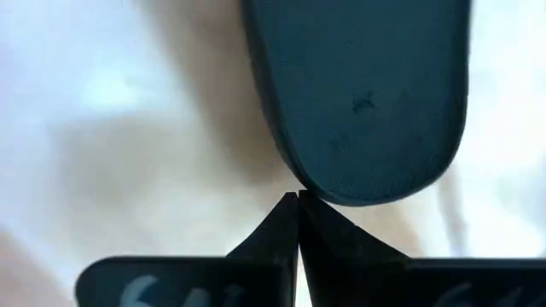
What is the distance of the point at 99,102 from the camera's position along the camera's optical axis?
9.6cm

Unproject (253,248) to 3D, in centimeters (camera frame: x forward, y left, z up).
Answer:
(6.2, 0.5, -2.1)

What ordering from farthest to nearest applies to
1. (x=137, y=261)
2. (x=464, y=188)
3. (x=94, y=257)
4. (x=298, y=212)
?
(x=464, y=188), (x=94, y=257), (x=298, y=212), (x=137, y=261)

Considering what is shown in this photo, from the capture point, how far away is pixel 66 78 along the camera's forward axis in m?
0.091

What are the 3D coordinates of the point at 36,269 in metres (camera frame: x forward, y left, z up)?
(0.107, 0.093, -0.044)

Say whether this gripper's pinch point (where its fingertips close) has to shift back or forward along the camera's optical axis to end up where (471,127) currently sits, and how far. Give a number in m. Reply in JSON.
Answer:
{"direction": "forward", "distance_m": 0.026}

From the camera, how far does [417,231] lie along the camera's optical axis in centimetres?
14.8

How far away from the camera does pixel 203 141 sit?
4.26 inches

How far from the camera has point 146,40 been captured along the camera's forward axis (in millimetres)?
94

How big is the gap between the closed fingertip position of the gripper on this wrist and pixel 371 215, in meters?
0.049

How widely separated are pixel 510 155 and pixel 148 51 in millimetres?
183

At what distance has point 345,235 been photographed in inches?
2.67

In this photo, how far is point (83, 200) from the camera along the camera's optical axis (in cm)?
10.4

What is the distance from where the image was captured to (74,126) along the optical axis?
0.315 ft

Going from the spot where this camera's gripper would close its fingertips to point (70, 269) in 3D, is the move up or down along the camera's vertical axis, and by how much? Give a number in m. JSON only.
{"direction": "down", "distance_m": 0.026}

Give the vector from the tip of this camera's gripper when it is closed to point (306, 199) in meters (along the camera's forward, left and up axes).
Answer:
(-0.014, -0.001, 0.004)

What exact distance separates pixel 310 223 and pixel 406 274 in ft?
0.154

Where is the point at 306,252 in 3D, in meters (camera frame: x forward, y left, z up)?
(0.087, -0.010, -0.030)

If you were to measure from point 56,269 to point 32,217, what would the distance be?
2.3cm

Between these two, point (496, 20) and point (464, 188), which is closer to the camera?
point (496, 20)

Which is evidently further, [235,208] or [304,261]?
[235,208]

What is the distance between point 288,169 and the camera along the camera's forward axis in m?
0.119

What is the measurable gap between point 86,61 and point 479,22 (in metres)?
0.158

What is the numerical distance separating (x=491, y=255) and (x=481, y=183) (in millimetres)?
54

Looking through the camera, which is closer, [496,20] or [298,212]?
[298,212]

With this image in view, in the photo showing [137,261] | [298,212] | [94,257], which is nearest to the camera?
[137,261]

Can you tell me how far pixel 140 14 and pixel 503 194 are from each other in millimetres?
198
